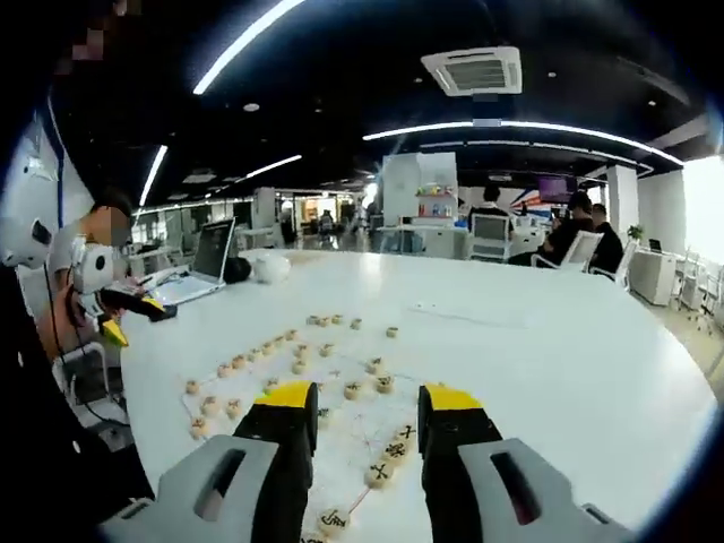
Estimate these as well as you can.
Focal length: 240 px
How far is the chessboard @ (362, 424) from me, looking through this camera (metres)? 0.227
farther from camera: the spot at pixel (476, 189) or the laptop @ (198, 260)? spot at pixel (476, 189)
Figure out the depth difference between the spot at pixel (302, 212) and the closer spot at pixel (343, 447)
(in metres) 5.616
